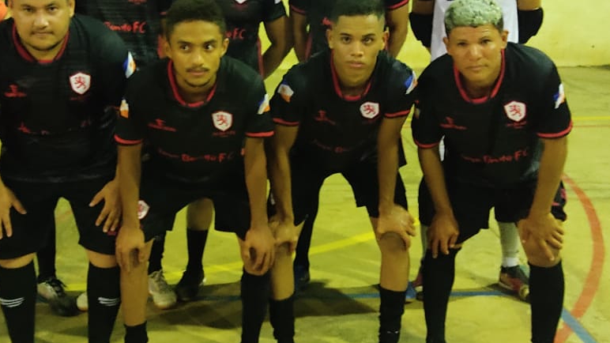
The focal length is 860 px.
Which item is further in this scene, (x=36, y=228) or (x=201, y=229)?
(x=201, y=229)

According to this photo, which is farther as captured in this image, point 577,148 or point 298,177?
point 577,148

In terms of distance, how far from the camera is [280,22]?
4.13 m

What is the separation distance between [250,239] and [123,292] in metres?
0.54

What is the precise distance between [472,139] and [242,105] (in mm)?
838

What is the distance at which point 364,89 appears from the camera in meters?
3.14

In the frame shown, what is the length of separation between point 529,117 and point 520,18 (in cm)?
115

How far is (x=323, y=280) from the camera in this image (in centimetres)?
434

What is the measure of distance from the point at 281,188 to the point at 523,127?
2.92 ft

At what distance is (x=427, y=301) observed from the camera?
3417 millimetres

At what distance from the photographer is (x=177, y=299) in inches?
159

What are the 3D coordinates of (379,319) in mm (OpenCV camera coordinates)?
(304, 608, 3573)

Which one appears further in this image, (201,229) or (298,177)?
(201,229)

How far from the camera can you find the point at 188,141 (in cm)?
302

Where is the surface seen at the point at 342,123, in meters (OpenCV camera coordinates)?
(0.14, -0.18, 3.17)

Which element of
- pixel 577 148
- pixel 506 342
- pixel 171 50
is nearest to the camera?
pixel 171 50

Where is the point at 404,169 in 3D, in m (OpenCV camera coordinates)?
(0.72, -0.02, 6.28)

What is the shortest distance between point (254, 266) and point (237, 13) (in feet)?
4.38

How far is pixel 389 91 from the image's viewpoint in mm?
3134

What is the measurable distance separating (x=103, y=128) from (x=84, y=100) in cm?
17

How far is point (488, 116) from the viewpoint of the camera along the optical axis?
3064mm

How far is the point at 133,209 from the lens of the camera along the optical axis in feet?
10.0

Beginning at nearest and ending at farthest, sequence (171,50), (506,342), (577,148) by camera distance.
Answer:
1. (171,50)
2. (506,342)
3. (577,148)
